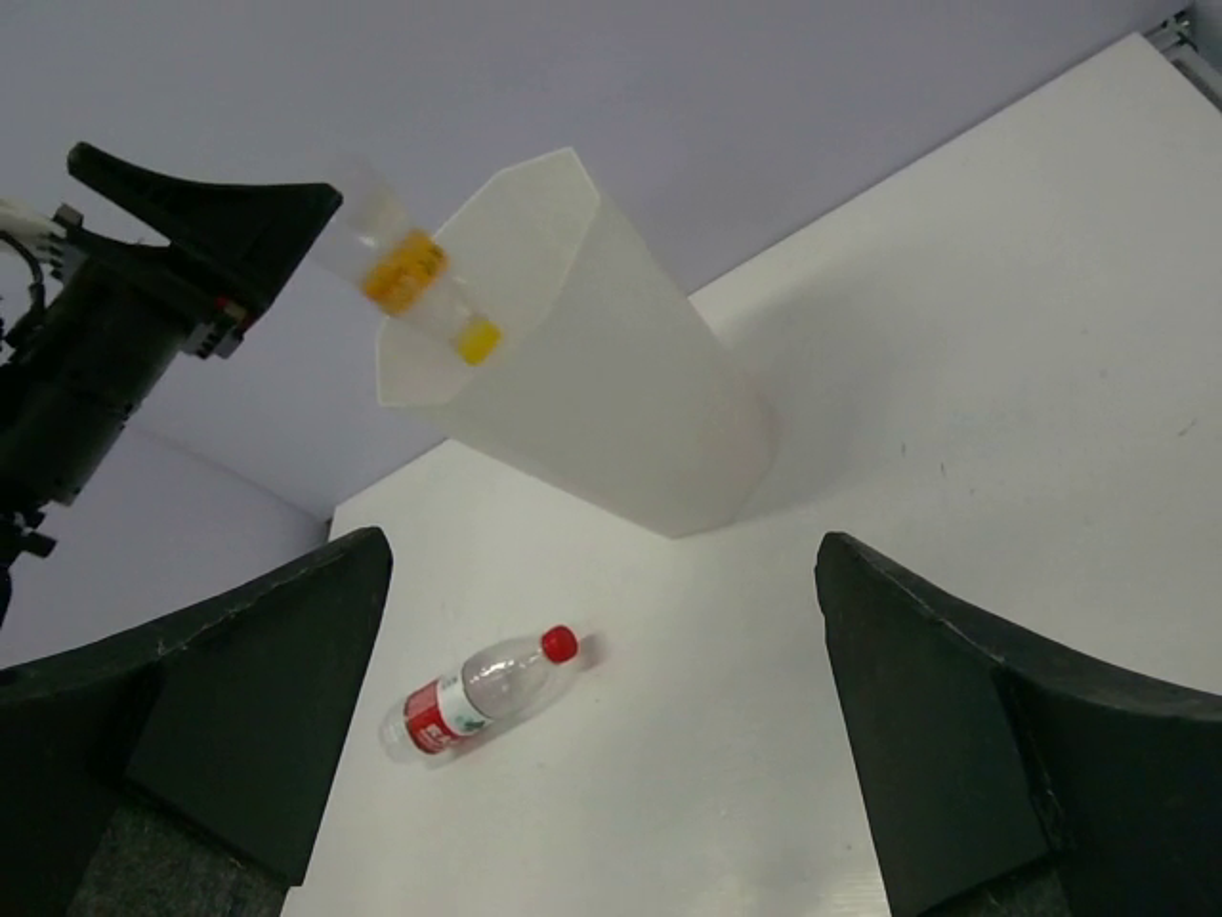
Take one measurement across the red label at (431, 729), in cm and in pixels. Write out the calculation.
Actual size: about 6.1 cm
Edge pixels: (416, 689), (440, 752)
Size in the image = sqrt((440 - 416)^2 + (752 - 689)^2) = 67 px
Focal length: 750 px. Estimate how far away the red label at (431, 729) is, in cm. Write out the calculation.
Depth = focal length * actual size / size in the image = 750 * 6.1 / 67 = 68.3 cm
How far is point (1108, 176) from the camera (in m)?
0.570
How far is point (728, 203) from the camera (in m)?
0.741
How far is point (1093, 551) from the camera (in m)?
0.460
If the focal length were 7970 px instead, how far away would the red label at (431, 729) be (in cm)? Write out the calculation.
Depth = focal length * actual size / size in the image = 7970 * 6.1 / 67 = 725.6 cm
